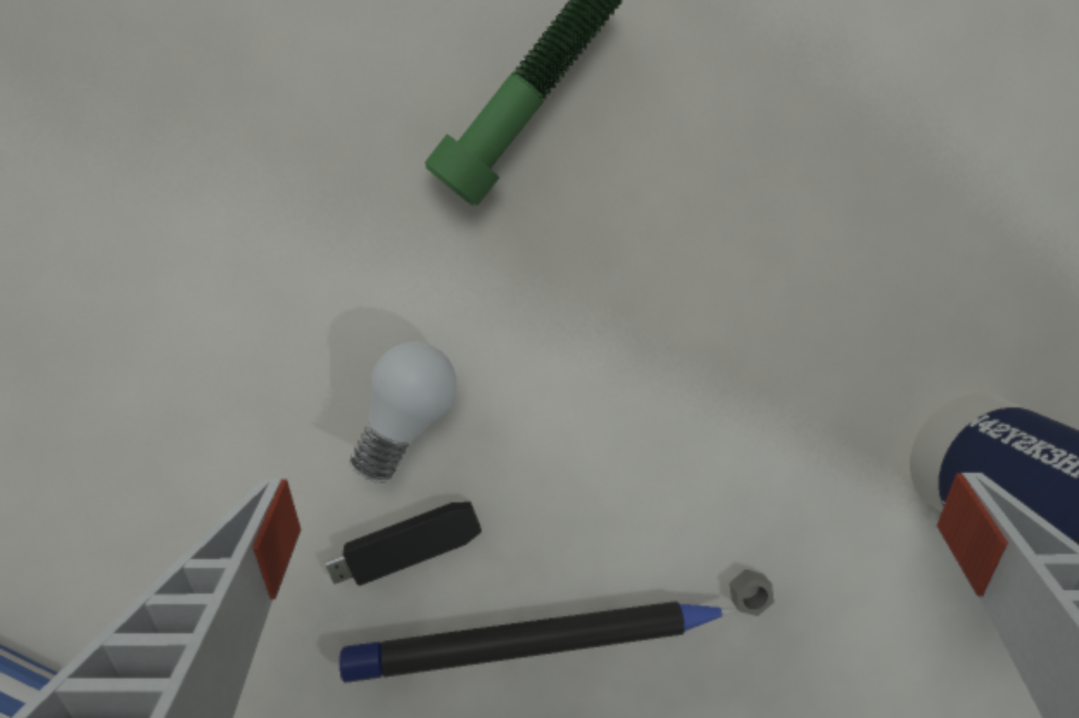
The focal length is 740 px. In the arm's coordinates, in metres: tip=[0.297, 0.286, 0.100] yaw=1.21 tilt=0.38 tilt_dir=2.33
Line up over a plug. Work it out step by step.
Plug: pixel (406, 544)
Spot straight below the gripper: (526, 341)
Error right in the image ≈ -0.040 m
Error up in the image ≈ -0.061 m
Image right, in the arm's axes = (cos(yaw), sin(yaw)) = (cos(1.21), sin(1.21)) = (0.353, 0.936)
Image up, in the arm's axes = (-sin(yaw), cos(yaw)) = (-0.936, 0.353)
Move = error right × image right + error up × image up = -0.040 × (0.353, 0.936) + (-0.061) × (-0.936, 0.353) = (0.043, -0.059) m
Goal = tip + move = (0.297, 0.286) + (0.043, -0.059) = (0.340, 0.227) m
Distance to move = √(0.043² + (-0.059)²) = 0.073 m
Lined up before moving (within 0.02 m)? 0.073 ≥ 0.02, so no
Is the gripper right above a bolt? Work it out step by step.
Bolt: pixel (523, 92)
Spot straight below the gripper: (526, 341)
Error right in the image ≈ -0.001 m
Error up in the image ≈ 0.071 m
Image right, in the arm's axes = (cos(yaw), sin(yaw)) = (cos(1.21), sin(1.21)) = (0.353, 0.936)
Image up, in the arm's axes = (-sin(yaw), cos(yaw)) = (-0.936, 0.353)
Move = error right × image right + error up × image up = -0.001 × (0.353, 0.936) + 0.071 × (-0.936, 0.353) = (-0.067, 0.024) m
Goal = tip + move = (0.297, 0.286) + (-0.067, 0.024) = (0.230, 0.310) m
Distance to move = √((-0.067)² + 0.024²) = 0.071 m
Lined up (within 0.02 m)? 0.071 ≥ 0.02, so no
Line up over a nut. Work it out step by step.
Nut: pixel (758, 598)
Spot straight below the gripper: (526, 341)
Error right in the image ≈ 0.079 m
Error up in the image ≈ -0.097 m
Image right, in the arm's axes = (cos(yaw), sin(yaw)) = (cos(1.21), sin(1.21)) = (0.353, 0.936)
Image up, in the arm's axes = (-sin(yaw), cos(yaw)) = (-0.936, 0.353)
Move = error right × image right + error up × image up = 0.079 × (0.353, 0.936) + (-0.097) × (-0.936, 0.353) = (0.119, 0.040) m
Goal = tip + move = (0.297, 0.286) + (0.119, 0.040) = (0.416, 0.326) m
Distance to move = √(0.119² + 0.040²) = 0.126 m
Lined up before moving (within 0.02 m)? 0.126 ≥ 0.02, so no
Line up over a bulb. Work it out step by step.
Bulb: pixel (403, 406)
Spot straight below the gripper: (526, 341)
Error right in the image ≈ -0.038 m
Error up in the image ≈ -0.011 m
Image right, in the arm's axes = (cos(yaw), sin(yaw)) = (cos(1.21), sin(1.21)) = (0.353, 0.936)
Image up, in the arm's axes = (-sin(yaw), cos(yaw)) = (-0.936, 0.353)
Move = error right × image right + error up × image up = -0.038 × (0.353, 0.936) + (-0.011) × (-0.936, 0.353) = (-0.003, -0.039) m
Goal = tip + move = (0.297, 0.286) + (-0.003, -0.039) = (0.294, 0.247) m
Distance to move = √((-0.003)² + (-0.039)²) = 0.039 m
Lined up before moving (within 0.02 m)? 0.039 ≥ 0.02, so no
